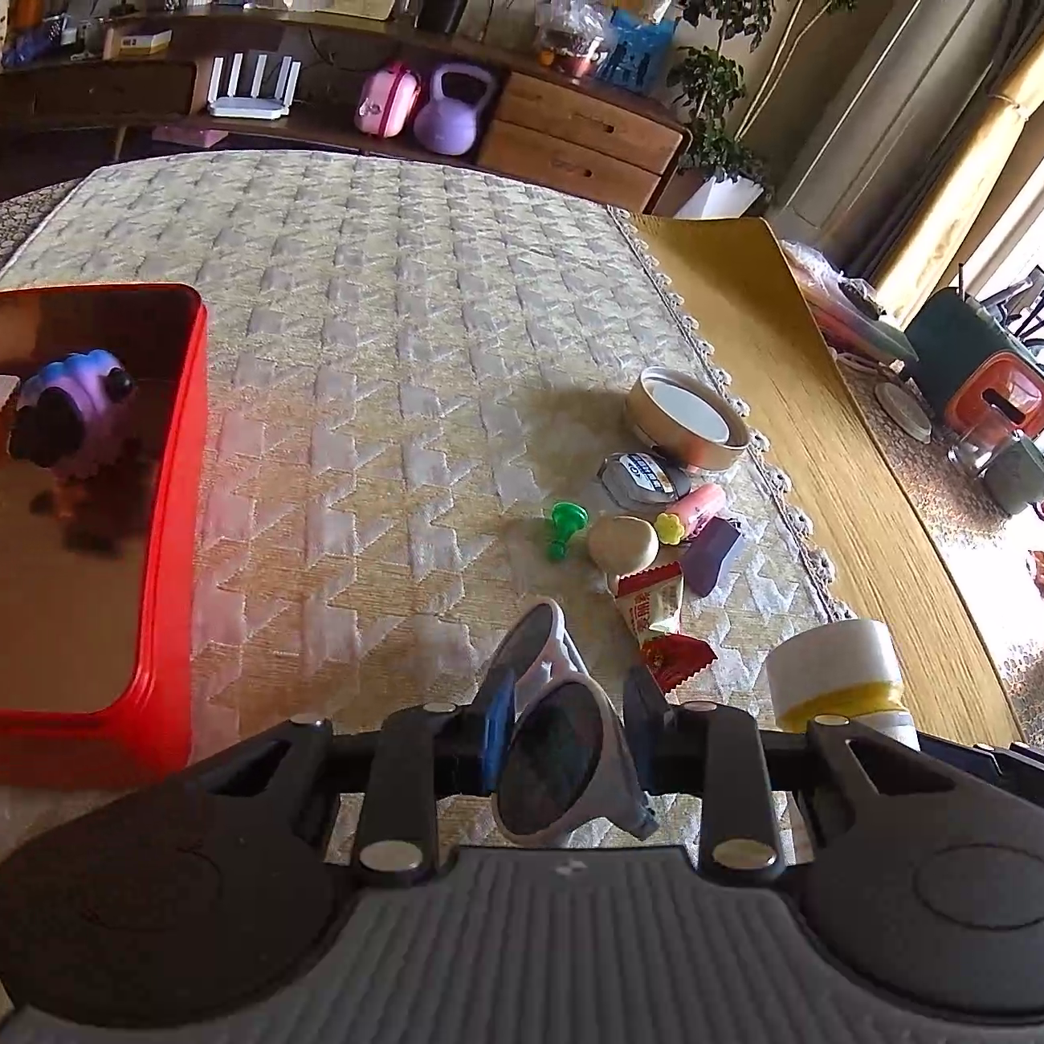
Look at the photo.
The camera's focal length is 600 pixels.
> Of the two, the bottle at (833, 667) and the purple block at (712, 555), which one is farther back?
The purple block is farther.
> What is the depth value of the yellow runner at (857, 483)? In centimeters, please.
I'd estimate 43.0 cm.
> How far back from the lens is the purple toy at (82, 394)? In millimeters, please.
That's 155 mm.
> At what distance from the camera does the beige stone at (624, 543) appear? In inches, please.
Around 10.2 in.
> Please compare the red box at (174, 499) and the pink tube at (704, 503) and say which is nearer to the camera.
The red box, it seems.
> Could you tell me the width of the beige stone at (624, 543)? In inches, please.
Probably around 1.2 in.
